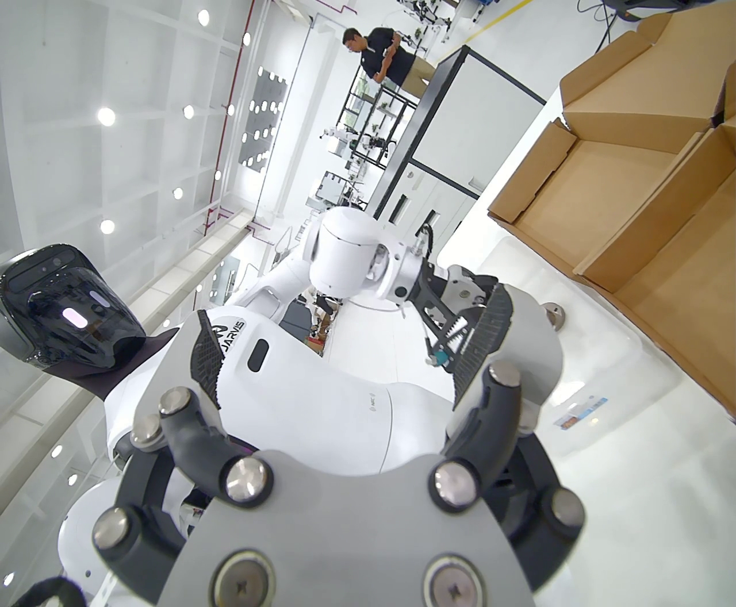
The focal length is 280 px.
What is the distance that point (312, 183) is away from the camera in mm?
6523

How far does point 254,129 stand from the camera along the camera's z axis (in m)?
6.27

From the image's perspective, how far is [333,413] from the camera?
459 mm

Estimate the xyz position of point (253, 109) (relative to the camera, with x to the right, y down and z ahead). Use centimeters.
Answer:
(-225.1, -421.4, 613.4)

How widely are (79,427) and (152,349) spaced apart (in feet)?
19.53

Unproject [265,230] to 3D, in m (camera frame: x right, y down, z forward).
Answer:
(-2.206, -1.606, 6.921)

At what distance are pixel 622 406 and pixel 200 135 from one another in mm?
7218

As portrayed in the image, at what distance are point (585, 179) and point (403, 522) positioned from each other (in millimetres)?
642

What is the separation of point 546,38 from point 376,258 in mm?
2985

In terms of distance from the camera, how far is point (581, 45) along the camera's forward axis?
1.56 metres

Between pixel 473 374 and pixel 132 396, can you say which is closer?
pixel 473 374

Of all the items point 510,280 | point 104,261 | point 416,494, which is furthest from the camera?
point 104,261

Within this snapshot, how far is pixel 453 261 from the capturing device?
838 mm

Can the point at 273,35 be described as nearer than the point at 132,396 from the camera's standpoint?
No

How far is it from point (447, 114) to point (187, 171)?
6.40m

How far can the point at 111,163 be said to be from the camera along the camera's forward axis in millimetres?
4142

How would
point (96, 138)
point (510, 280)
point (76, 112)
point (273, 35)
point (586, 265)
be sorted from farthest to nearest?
point (273, 35) → point (96, 138) → point (76, 112) → point (510, 280) → point (586, 265)

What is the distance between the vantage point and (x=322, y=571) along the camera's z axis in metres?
0.04

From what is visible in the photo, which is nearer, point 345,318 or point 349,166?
point 345,318

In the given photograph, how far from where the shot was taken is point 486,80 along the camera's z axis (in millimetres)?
835

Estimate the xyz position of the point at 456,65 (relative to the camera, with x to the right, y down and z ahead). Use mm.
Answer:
(324, -717, 815)

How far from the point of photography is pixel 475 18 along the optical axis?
356.1 centimetres

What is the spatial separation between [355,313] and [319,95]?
4941 millimetres
